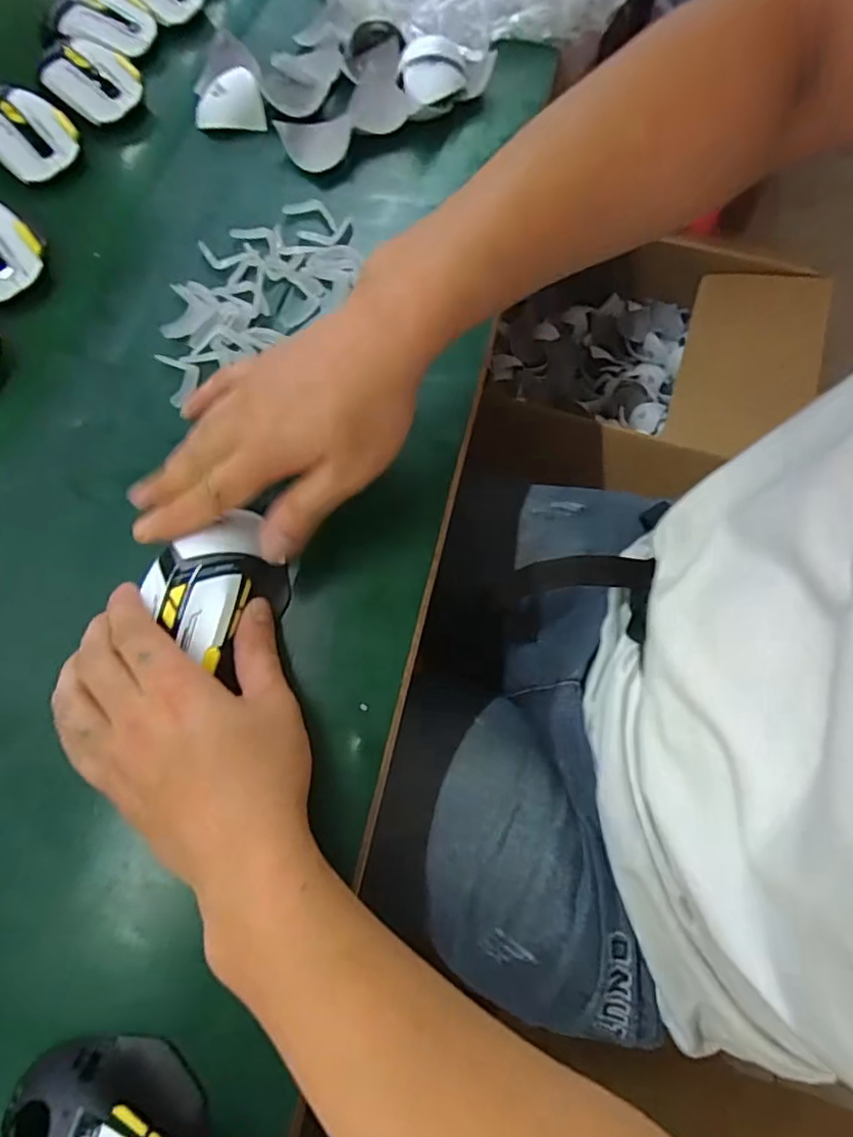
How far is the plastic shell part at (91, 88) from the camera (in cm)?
50.7
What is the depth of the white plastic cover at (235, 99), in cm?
49.7
